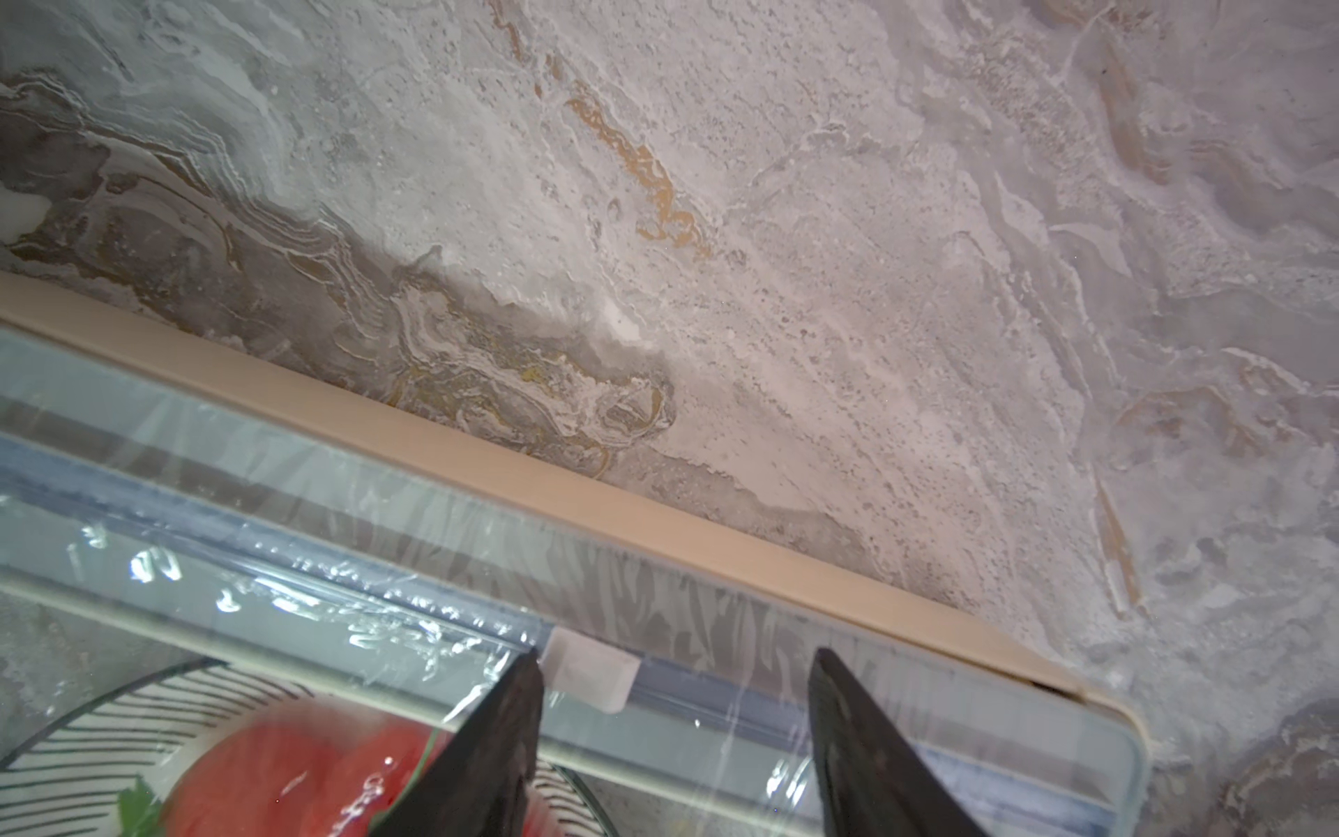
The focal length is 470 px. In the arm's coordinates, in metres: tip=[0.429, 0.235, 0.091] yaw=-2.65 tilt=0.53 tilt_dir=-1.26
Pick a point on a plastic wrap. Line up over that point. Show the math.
Plastic wrap: at (361, 616)
Spot straight below the gripper: (668, 653)
Offset right in the image ≈ -0.066 m
Offset up in the image ≈ 0.009 m
Image right, in the arm's axes = (cos(yaw), sin(yaw)) = (cos(-2.65), sin(-2.65)) = (-0.882, -0.472)
Image up, in the arm's axes = (-sin(yaw), cos(yaw)) = (0.472, -0.882)
Move = offset right × image right + offset up × image up = -0.066 × (-0.882, -0.472) + 0.009 × (0.472, -0.882) = (0.062, 0.023) m
New position = tip + move = (0.429, 0.235) + (0.062, 0.023) = (0.491, 0.258) m
Distance to move = √(0.062² + 0.023²) = 0.066 m
Already lined up (within 0.02 m)? 0.066 ≥ 0.02, so no
